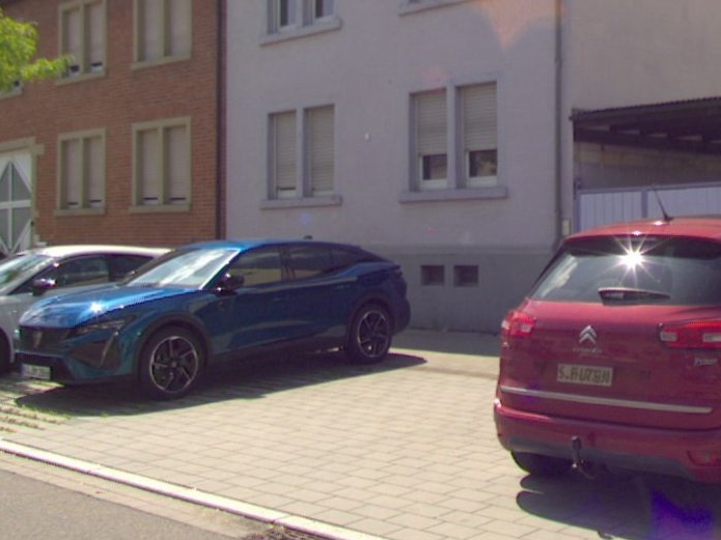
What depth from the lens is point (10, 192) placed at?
26.5 meters

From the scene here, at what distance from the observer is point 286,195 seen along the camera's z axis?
1866cm

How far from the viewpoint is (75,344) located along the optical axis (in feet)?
32.1

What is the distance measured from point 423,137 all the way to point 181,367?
7024 millimetres

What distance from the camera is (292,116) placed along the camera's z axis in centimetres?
1847

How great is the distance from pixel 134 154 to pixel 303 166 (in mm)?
5314

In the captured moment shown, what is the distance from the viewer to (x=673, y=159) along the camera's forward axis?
15.4m

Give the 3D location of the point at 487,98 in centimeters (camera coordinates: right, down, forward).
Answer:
(189, -247, 1514)

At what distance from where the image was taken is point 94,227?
23.0 meters

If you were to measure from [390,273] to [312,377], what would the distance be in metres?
1.89

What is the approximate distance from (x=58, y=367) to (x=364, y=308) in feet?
11.8

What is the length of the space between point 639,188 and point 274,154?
25.4ft

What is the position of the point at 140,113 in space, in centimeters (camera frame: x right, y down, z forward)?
(-446, -315, 2176)

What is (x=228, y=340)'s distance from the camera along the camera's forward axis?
10608mm

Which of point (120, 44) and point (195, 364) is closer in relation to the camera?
point (195, 364)

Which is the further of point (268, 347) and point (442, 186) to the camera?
point (442, 186)

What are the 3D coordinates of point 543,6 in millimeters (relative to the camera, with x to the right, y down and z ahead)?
(2553, -3577, 14148)

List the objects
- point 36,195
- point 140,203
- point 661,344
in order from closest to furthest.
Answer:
point 661,344
point 140,203
point 36,195

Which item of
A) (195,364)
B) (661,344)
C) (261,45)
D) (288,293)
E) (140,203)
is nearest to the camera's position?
(661,344)

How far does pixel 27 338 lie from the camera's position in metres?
10.2

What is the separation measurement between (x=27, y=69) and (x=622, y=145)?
26.8 ft

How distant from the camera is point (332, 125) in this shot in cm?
1768

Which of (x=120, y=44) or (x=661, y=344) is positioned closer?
(x=661, y=344)
